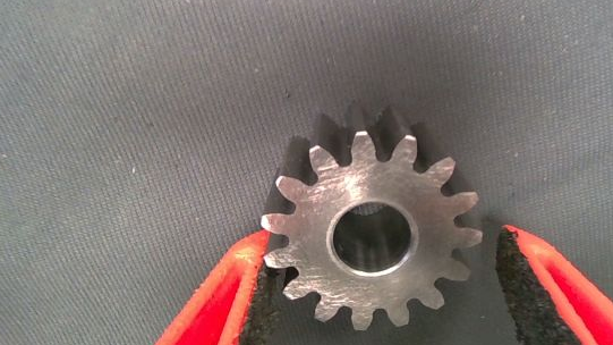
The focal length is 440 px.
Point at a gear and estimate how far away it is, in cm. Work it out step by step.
Position in the image: (379, 246)
Opposite edges: (310, 292), (424, 158)
Size in pixels = √((424 − 310)² + (292 − 158)²) = 176 px
Actual size ≈ 3.2 cm
Distance from the camera = focal length × actual size ÷ size in pixels = 440 × 3.2 ÷ 176 = 8.0 cm
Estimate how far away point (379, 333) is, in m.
0.119
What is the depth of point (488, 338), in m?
0.121
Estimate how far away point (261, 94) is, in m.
0.098
